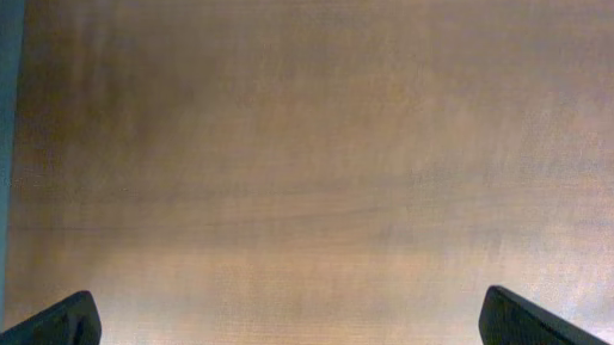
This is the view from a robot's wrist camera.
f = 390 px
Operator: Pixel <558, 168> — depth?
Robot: 26.8 cm.
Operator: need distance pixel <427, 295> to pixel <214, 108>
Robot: 19.9 cm.
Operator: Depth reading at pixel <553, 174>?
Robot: 26.7 cm.
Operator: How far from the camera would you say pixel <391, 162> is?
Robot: 27.4 cm.
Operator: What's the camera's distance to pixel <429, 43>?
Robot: 28.6 cm.
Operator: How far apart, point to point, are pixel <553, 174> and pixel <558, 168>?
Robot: 0.5 cm.
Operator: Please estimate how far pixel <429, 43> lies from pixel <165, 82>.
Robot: 19.9 cm.
